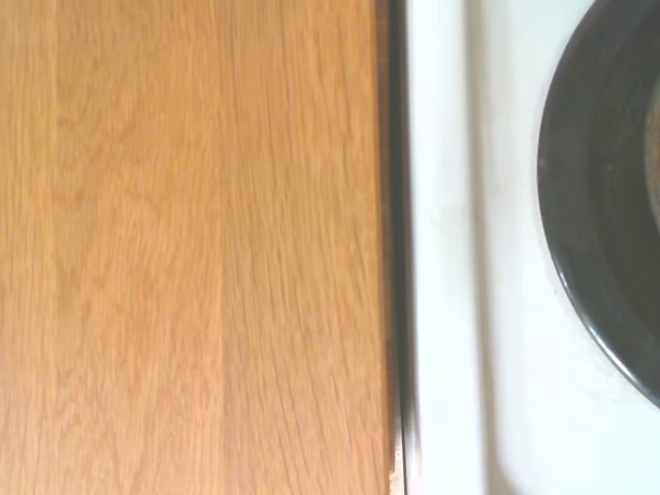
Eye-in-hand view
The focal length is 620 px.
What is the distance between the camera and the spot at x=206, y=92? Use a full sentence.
The spot at x=206, y=92 has a depth from the camera of 22.8 centimetres.
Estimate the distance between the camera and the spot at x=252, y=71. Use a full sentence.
From the lens, the spot at x=252, y=71 is about 22.7 centimetres away.
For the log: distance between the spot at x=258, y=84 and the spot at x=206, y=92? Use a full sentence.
In the real scene, the spot at x=258, y=84 and the spot at x=206, y=92 are separated by 1.9 centimetres, point to point.
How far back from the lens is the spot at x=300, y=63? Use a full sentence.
From the viewpoint of this photo, the spot at x=300, y=63 is 22.7 centimetres away.
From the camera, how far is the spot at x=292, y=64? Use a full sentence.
The spot at x=292, y=64 appears at a camera distance of 22.7 centimetres.
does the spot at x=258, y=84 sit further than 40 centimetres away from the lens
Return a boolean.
false
